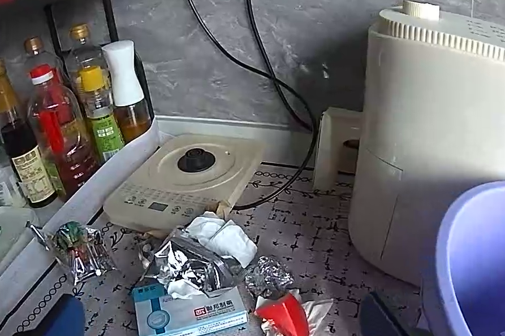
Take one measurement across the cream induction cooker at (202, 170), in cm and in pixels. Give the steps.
Real size ~ 25.5 cm
Endpoints: (105, 213), (263, 145)
Size in the image = sqrt((263 - 105)**2 + (213 - 145)**2) = 172 px
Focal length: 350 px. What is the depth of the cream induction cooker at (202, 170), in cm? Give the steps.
Depth = focal length * real size / size in the image = 350 * 25.5 / 172 = 51.9 cm
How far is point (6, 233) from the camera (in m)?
0.450
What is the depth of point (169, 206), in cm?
44.0
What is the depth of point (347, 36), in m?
0.411
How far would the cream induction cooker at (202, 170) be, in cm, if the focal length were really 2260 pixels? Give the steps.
Depth = focal length * real size / size in the image = 2260 * 25.5 / 172 = 335.1 cm
